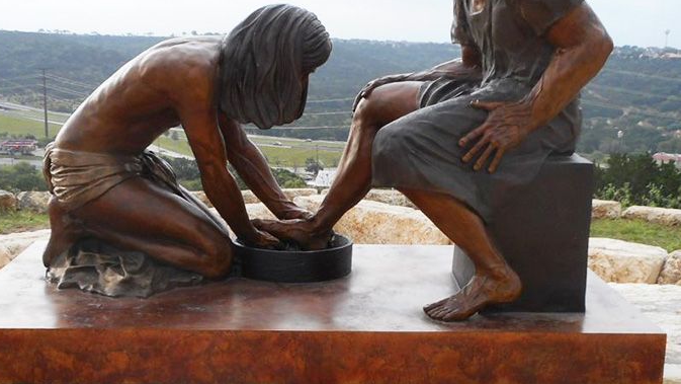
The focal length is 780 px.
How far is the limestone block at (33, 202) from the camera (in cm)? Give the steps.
Opposite edges: (17, 201), (49, 202)
True size ≈ 36.4 cm
Apparent size = √((49 − 17)² + (202 − 201)²) = 32 px
Depth = focal length × true size / apparent size = 780 × 36.4 / 32 = 887.2 cm
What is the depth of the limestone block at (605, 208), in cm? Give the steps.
Opposite edges: (591, 208), (622, 208)
True size ≈ 34.3 cm
Apparent size = 622 − 591 = 31 px
Depth = focal length × true size / apparent size = 780 × 34.3 / 31 = 863.0 cm
